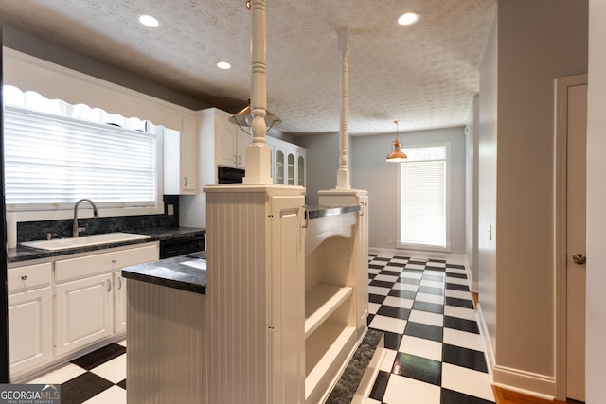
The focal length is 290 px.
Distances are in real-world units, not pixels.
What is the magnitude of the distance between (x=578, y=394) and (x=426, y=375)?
84cm

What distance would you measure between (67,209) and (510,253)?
3589 millimetres

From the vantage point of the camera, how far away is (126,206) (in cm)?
315

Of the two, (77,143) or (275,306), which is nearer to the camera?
(275,306)

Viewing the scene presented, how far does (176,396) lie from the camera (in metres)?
1.25

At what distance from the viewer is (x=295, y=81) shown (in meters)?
3.26

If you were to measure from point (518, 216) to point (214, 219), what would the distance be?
1884mm

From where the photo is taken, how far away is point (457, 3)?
1936 millimetres

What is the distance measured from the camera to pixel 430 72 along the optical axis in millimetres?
3012

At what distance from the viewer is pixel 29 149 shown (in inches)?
94.6

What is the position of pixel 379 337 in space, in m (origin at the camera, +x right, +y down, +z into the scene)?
(0.58, 1.04, 2.22)

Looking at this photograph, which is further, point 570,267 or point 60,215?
point 60,215

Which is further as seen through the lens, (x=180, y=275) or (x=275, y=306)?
(x=180, y=275)

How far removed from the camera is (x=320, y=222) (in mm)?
1464

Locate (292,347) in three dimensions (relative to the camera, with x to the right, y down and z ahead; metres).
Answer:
(-0.04, 0.58, 1.16)

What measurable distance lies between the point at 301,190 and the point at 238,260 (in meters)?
0.38

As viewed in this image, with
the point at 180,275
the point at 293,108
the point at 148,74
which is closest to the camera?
the point at 180,275

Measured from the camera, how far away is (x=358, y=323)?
2094 mm

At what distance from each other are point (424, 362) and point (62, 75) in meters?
3.58

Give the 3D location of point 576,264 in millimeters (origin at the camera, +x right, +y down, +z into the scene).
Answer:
(1614, 369, 1718)

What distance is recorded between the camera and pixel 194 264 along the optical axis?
1.47 metres

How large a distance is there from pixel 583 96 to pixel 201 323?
235 centimetres

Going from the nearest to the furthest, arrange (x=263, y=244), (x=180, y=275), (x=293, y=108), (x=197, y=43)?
(x=263, y=244) → (x=180, y=275) → (x=197, y=43) → (x=293, y=108)
